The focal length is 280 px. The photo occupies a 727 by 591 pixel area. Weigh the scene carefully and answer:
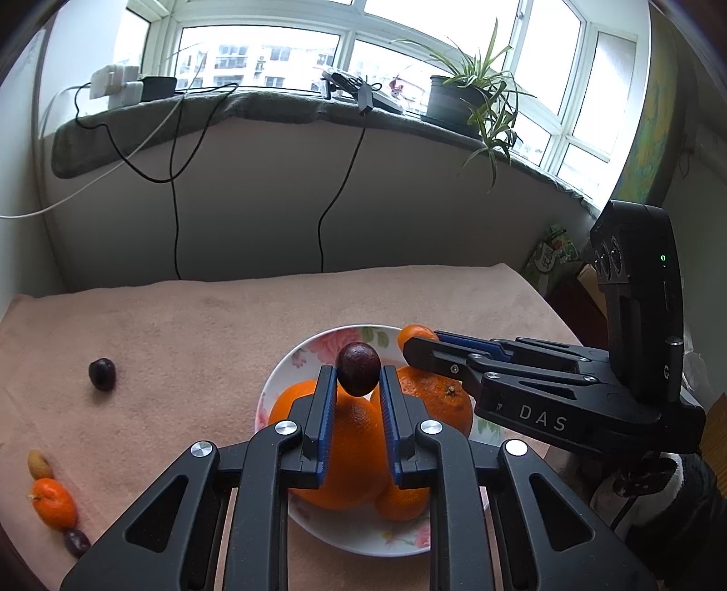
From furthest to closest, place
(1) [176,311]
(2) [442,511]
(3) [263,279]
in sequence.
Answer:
(3) [263,279] > (1) [176,311] > (2) [442,511]

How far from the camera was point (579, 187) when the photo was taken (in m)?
1.408

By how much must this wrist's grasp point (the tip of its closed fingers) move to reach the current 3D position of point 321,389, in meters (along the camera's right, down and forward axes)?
(-0.014, -0.002, -0.030)

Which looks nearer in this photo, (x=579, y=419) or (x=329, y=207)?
(x=579, y=419)

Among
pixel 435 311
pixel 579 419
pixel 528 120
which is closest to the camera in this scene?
pixel 579 419

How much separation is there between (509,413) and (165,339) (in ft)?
0.850

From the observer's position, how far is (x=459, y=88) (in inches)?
14.86

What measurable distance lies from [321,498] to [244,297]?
21.3cm

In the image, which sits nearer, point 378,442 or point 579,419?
point 579,419

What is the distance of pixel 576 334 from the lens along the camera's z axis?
2.157 ft

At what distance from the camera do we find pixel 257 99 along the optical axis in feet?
0.907

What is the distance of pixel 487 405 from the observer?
3.97 inches

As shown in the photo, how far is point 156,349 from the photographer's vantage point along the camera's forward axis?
19.6 cm

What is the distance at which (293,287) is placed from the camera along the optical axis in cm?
29.9

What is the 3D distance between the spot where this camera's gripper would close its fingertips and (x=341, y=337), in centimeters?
9.4

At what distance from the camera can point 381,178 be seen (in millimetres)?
417

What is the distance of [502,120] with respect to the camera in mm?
324

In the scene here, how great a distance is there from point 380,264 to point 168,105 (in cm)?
45.9

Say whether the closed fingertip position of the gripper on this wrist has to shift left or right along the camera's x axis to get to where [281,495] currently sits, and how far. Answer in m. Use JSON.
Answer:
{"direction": "left", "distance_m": 0.019}

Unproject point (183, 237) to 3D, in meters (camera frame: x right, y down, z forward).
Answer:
(-0.258, -0.095, 0.348)

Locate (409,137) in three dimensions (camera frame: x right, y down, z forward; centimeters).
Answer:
(8.2, -26.4, 38.7)

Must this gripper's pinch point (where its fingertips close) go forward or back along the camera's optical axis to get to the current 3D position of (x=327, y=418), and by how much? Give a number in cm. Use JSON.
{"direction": "back", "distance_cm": 4.4}

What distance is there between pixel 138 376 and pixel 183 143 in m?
0.288

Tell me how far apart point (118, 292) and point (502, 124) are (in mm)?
564

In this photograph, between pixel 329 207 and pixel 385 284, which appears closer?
pixel 385 284

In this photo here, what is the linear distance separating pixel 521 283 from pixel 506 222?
0.853 ft

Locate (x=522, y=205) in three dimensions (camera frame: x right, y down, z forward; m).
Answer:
(0.416, -0.245, 0.591)
